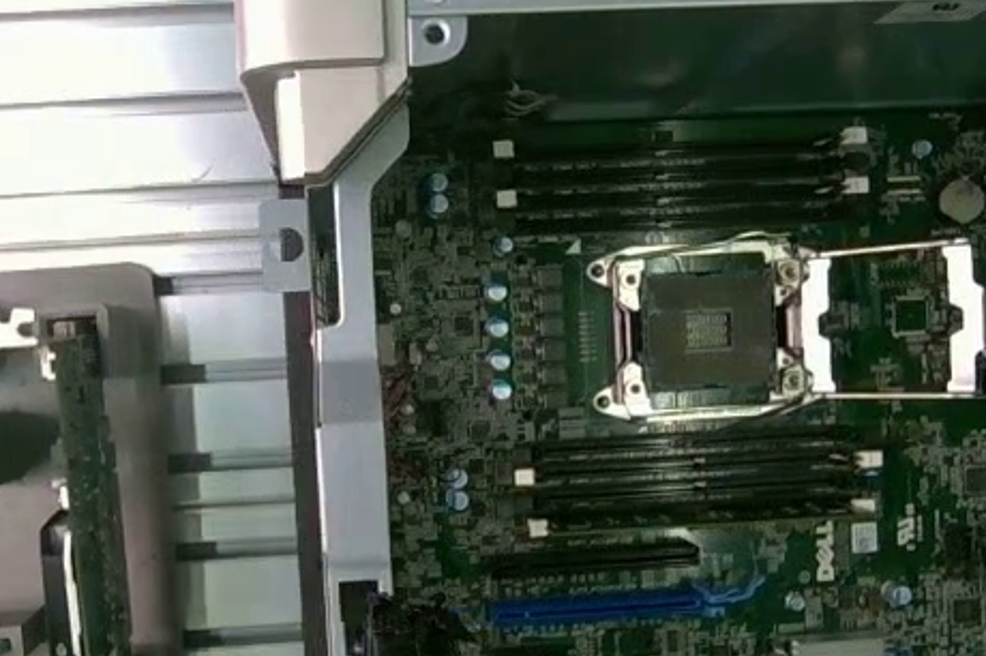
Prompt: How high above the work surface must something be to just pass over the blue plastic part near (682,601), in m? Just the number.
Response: 0.028

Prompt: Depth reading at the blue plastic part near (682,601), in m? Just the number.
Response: 0.361

